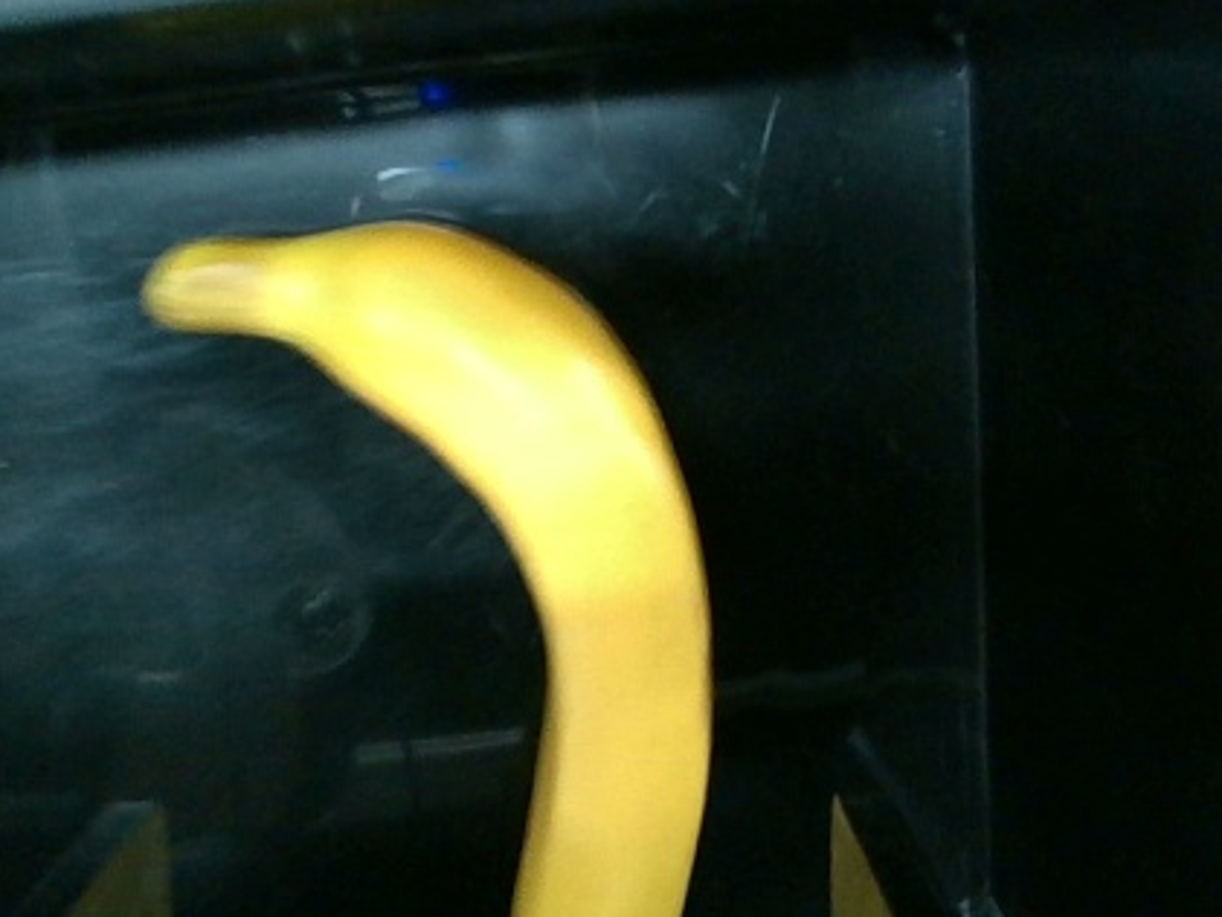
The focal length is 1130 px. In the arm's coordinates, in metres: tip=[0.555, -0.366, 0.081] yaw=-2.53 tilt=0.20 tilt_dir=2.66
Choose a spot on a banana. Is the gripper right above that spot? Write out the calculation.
Banana: at (570, 561)
Going straight down, the gripper lands at: (494, 581)
Error right in the image ≈ 0.014 m
Error up in the image ≈ 0.020 m
Image right, in the arm's axes = (cos(yaw), sin(yaw)) = (cos(-2.53), sin(-2.53)) = (-0.819, -0.574)
Image up, in the arm's axes = (-sin(yaw), cos(yaw)) = (0.574, -0.819)
Move = error right · image right + error up · image up = 0.014 · (-0.819, -0.574) + 0.020 · (0.574, -0.819) = (0.000, -0.024) m
Goal = tip + move = (0.555, -0.366) + (0.000, -0.024) = (0.555, -0.390) m
Distance to move = √(0.000² + (-0.024)²) = 0.024 m
Lined up (within 0.02 m)? 0.024 ≥ 0.02, so no
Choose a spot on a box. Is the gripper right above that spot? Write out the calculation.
Box: at (1150, 419)
Going straight down, the gripper lands at: (494, 581)
Error right in the image ≈ 0.113 m
Error up in the image ≈ 0.048 m
Image right, in the arm's axes = (cos(yaw), sin(yaw)) = (cos(-2.53), sin(-2.53)) = (-0.819, -0.574)
Image up, in the arm's axes = (-sin(yaw), cos(yaw)) = (0.574, -0.819)
Move = error right · image right + error up · image up = 0.113 · (-0.819, -0.574) + 0.048 · (0.574, -0.819) = (-0.065, -0.104) m
Goal = tip + move = (0.555, -0.366) + (-0.065, -0.104) = (0.490, -0.470) m
Distance to move = √((-0.065)² + (-0.104)²) = 0.123 m
Lined up (within 0.02 m)? 0.123 ≥ 0.02, so no
